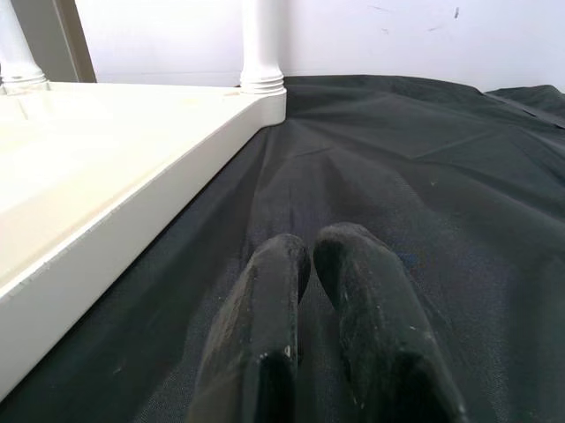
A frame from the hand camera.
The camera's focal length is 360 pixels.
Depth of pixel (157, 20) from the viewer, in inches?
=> About 18.6 inches.
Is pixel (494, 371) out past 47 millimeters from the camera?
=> yes
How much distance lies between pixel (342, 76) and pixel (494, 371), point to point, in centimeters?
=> About 40.8 centimeters, straight-line.
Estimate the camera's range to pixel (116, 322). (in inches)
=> Roughly 4.9 inches.
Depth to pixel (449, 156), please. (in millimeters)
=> Looks like 264 millimeters.
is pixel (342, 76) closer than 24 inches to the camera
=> yes
